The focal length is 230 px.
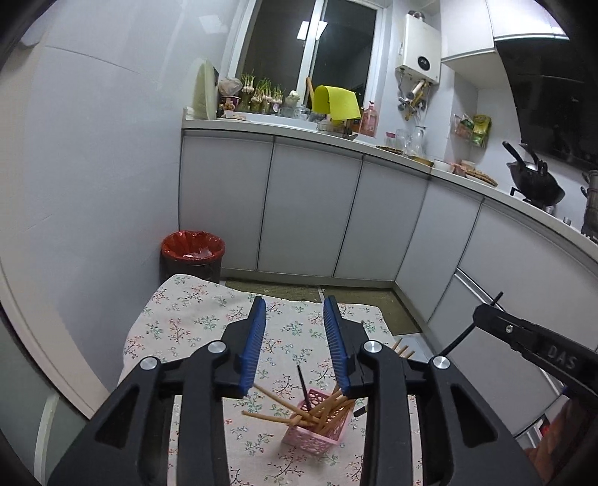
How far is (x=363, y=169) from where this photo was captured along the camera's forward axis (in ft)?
3.235

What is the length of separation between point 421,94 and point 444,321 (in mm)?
1519

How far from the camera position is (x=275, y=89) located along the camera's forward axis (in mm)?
1295

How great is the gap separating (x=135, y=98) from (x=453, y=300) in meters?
1.346

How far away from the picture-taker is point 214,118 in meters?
1.017

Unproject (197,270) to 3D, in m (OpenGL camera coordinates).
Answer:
(-0.357, -0.082, -0.781)

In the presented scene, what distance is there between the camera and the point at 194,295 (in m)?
0.522

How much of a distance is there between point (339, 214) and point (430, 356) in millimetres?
831

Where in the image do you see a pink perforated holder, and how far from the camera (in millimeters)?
(318, 423), 261 millimeters

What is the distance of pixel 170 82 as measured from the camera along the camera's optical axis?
563 mm

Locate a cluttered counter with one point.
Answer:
(336,131)

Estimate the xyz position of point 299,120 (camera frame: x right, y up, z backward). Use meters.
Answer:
(0.027, 0.844, -1.372)

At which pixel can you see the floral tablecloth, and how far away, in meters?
[194,322], 0.472 meters

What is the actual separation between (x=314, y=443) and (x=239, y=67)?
190.0 cm

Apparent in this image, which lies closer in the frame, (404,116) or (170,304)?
(170,304)

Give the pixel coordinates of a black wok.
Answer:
(535, 180)

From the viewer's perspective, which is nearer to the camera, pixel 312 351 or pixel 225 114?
pixel 312 351

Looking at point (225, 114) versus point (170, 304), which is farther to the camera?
point (225, 114)

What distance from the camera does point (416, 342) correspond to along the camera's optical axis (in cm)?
96.2

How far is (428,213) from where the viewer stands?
1.038 meters

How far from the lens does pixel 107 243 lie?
0.436m

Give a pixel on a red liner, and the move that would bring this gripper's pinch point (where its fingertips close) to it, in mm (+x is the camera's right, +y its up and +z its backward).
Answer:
(193, 251), offset (-444, 20, -796)
